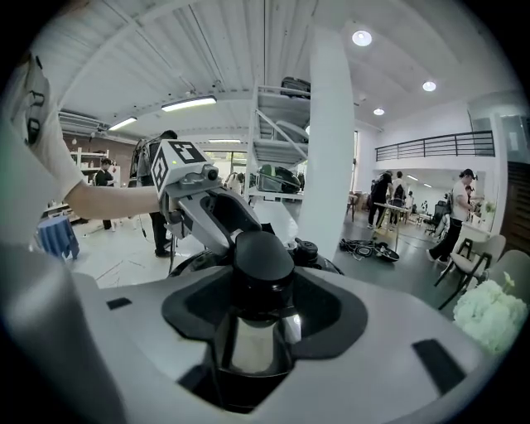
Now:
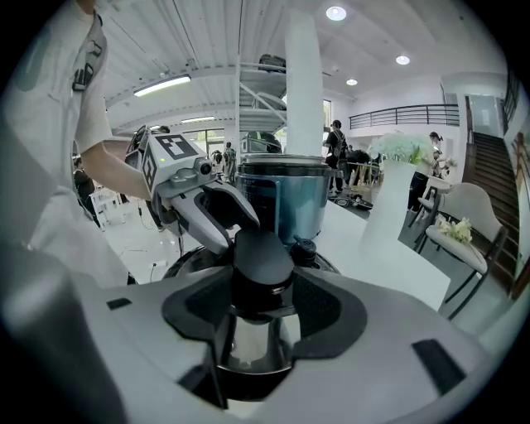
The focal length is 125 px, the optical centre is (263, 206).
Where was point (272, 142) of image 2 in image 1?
[288, 180]
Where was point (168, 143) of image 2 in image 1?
moved
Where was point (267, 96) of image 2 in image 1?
[287, 125]
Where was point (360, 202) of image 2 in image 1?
[385, 252]
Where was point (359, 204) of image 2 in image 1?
[384, 255]
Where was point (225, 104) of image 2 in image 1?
[252, 129]
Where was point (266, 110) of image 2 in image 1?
[284, 142]
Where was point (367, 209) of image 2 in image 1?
[391, 260]
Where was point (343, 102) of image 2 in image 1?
[370, 132]
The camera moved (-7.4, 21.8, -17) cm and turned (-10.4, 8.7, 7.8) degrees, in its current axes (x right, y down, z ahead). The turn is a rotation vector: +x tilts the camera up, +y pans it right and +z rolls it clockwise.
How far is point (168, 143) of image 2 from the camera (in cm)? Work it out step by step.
In image 1: it moved, so can't triangulate
Depth: about 14.1 cm
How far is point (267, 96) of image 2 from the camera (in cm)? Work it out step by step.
In image 1: (287, 125)
Lens distortion: too large to triangulate
Depth: about 101.1 cm
